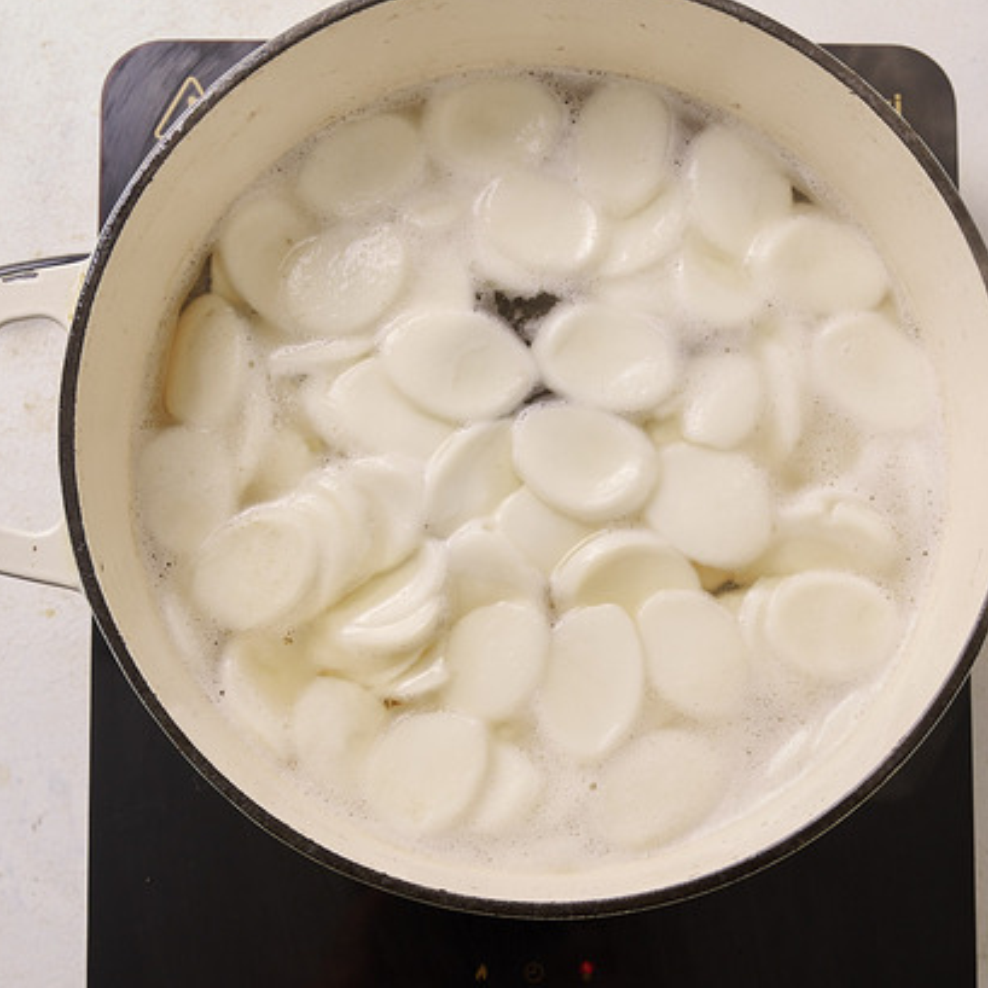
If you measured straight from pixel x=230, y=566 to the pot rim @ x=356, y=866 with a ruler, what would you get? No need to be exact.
123 mm.
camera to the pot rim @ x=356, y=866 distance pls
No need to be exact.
497 mm.
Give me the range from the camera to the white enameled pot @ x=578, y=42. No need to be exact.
601 mm.
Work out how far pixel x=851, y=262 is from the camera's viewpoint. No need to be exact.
611 mm.
